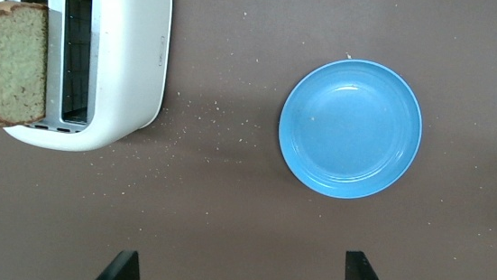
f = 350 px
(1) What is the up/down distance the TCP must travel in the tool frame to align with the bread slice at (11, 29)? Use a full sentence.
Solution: In the wrist view, the vertical jog that puts the tool tip in line with the bread slice is 131 mm up.
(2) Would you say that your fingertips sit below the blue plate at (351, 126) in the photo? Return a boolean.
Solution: True.
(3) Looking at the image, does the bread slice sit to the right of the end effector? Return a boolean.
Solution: False
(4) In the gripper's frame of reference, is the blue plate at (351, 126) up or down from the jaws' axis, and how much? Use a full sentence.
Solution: The up/down move of the end effector in its own frame that lines it up with the blue plate is 32 mm up.
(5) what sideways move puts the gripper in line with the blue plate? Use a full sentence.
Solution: I need to move sideways to line up with the blue plate, and the move is 133 mm to the right.
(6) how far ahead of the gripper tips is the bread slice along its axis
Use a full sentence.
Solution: The forward distance from the fingertips along the gripper's axis to the bread slice is 135 mm.
